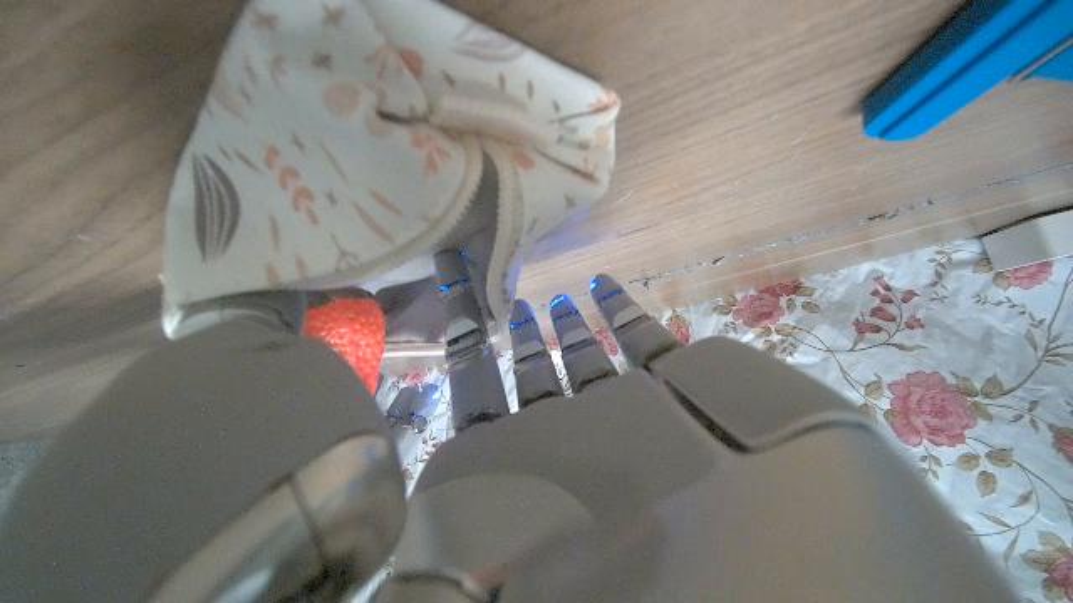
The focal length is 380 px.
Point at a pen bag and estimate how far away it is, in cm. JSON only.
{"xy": [386, 136], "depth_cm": 7.3}
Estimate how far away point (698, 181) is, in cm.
16.8
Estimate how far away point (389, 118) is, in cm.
7.4
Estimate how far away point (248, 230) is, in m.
0.08
